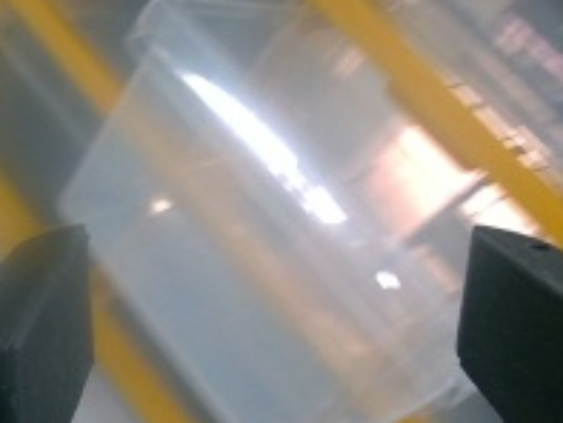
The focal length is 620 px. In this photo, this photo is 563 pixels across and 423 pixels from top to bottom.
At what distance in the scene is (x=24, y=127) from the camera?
302 mm

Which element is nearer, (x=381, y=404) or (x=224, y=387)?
(x=381, y=404)

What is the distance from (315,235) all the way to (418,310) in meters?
0.03

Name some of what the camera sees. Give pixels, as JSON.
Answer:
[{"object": "clear plastic drawer", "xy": [258, 244]}]

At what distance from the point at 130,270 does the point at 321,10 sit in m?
0.11

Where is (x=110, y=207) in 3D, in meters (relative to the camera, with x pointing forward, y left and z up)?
(0.186, 0.053, 0.001)

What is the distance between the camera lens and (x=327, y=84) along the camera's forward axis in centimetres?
22.7

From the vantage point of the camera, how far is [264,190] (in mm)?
154

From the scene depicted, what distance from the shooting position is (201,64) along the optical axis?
15.5 centimetres

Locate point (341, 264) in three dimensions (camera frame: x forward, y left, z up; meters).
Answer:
(0.149, -0.014, -0.013)

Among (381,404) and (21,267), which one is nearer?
(21,267)

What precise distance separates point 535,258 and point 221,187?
87mm

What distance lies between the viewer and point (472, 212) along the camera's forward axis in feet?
0.71

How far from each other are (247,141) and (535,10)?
0.420ft

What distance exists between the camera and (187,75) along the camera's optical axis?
6.17 inches

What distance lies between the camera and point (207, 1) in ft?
0.56

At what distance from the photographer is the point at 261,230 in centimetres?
15.8

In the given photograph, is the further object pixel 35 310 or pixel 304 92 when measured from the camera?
pixel 304 92
